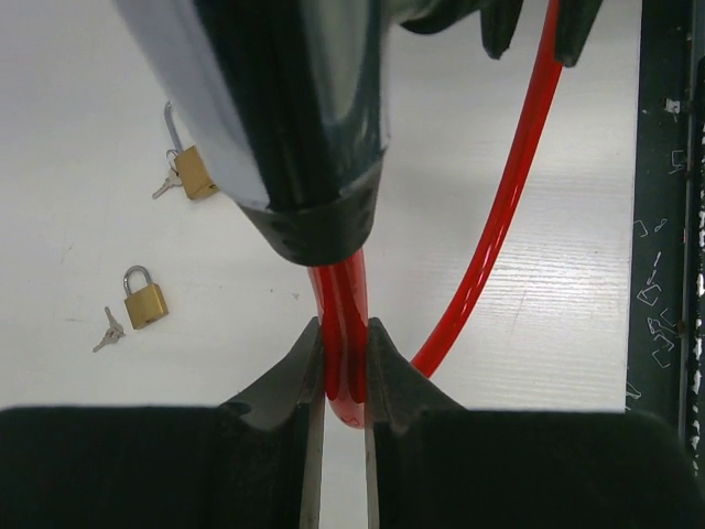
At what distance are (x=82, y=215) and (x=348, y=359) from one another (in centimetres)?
43.5

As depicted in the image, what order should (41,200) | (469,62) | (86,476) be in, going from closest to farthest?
(86,476) → (469,62) → (41,200)

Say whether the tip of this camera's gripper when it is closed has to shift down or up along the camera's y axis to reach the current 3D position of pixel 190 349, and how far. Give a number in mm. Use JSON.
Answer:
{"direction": "down", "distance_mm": 56}

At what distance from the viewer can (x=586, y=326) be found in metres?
0.325

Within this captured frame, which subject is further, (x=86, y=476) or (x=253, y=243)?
(x=253, y=243)

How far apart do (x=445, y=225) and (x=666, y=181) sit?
0.177 meters

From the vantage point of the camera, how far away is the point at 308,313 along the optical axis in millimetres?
375

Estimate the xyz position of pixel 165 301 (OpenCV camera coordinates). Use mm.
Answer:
(-182, 30, 409)

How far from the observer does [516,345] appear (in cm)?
33.5

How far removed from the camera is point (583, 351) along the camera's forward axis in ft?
1.063

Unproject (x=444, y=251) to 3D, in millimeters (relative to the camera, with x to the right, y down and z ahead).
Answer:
(73, -15, 354)

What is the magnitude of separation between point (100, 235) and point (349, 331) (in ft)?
1.359

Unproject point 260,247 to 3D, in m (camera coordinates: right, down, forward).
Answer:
(-0.087, -0.021, 0.392)

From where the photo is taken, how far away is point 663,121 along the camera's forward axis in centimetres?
34.1

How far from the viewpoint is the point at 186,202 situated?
16.31 inches

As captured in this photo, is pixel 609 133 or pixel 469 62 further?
pixel 469 62

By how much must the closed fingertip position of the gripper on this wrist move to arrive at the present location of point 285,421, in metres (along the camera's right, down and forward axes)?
(-0.006, 0.003, -0.088)

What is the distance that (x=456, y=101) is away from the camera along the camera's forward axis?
1.195 ft

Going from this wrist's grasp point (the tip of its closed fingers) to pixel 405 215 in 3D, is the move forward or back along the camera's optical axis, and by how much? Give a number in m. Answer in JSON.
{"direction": "forward", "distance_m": 0.215}

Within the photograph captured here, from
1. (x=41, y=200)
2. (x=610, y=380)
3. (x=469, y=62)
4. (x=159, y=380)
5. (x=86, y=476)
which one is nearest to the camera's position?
(x=86, y=476)

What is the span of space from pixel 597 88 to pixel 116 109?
45.9 centimetres

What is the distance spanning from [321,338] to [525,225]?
27.2 centimetres

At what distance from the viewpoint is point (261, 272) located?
389 mm

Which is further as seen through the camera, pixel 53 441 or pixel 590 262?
pixel 590 262

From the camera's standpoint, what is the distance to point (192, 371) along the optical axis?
39.5 cm

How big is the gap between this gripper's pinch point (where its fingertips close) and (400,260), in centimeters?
21.8

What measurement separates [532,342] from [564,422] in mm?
327
